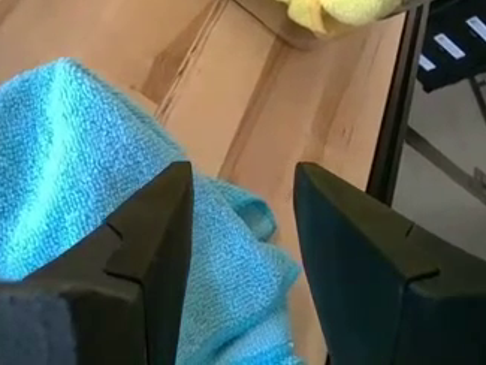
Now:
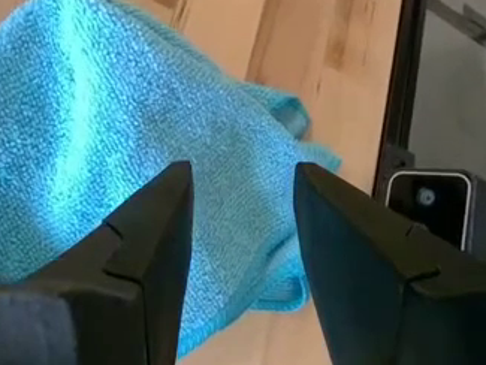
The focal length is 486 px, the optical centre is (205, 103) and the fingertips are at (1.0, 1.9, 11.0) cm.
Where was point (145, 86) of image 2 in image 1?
[112, 154]
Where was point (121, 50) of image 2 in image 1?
[96, 119]
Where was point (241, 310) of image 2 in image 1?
out of view
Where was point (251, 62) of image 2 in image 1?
[225, 165]
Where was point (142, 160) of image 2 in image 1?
[98, 222]
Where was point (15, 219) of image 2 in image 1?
out of view
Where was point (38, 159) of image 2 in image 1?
[3, 208]
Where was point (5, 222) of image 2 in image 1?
out of view
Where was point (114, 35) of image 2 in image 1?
[92, 105]
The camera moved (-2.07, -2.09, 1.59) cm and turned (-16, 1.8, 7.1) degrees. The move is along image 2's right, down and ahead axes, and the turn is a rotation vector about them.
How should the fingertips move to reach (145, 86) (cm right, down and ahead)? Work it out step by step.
In image 1: (112, 154)
Lens distortion: small
Without the rotation = (112, 154) rotated by (16, -1.8, -7.1) degrees = (94, 30)
Disparity in y = 30 − 86 = -56 px
Pixels from centre = 30 − 103 = -73 px
Depth = (focal length × move down − pixels from centre × move ahead) ÷ disparity = (486 × (-2.09) − (-73) × 1.59) ÷ (-56) = (-1015.74 − (-116.07)) ÷ (-56) = -899.67 ÷ (-56) = 16.1 cm
Right of the camera = (x − centre x) × depth ÷ focal length = (145 − 205) × 16.1 ÷ 486 = -2.0 cm
Down from the camera = (y − centre y) × depth ÷ focal length = (86 − 103) × 16.1 ÷ 486 = -0.6 cm
Offset = (right, down, depth) − fingertips = (-2.0, -0.6, 16.1) − (1.0, 1.9, 11.0) = (-3.0, -2.5, 5.1) cm
Would the fingertips close on that exact spot? no
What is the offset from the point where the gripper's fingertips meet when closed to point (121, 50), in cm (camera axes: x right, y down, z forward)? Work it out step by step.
In image 1: (96, 119)
Lens distortion: small
Without the rotation = (96, 119) rotated by (16, -1.8, -7.1) degrees = (71, -4)
Disparity in y = -4 − 50 = -54 px
Pixels from centre = -4 − 103 = -107 px
Depth = (focal length × move down − pixels from centre × move ahead) ÷ disparity = (486 × (-2.09) − (-107) × 1.59) ÷ (-54) = (-1015.74 − (-170.13)) ÷ (-54) = -845.61 ÷ (-54) = 15.7 cm
Right of the camera = (x − centre x) × depth ÷ focal length = (121 − 205) × 15.7 ÷ 486 = -2.7 cm
Down from the camera = (y − centre y) × depth ÷ focal length = (50 − 103) × 15.7 ÷ 486 = -1.7 cm
Offset = (right, down, depth) − fingertips = (-2.7, -1.7, 15.7) − (1.0, 1.9, 11.0) = (-3.7, -3.6, 4.7) cm
Would the fingertips close on that exact spot? no
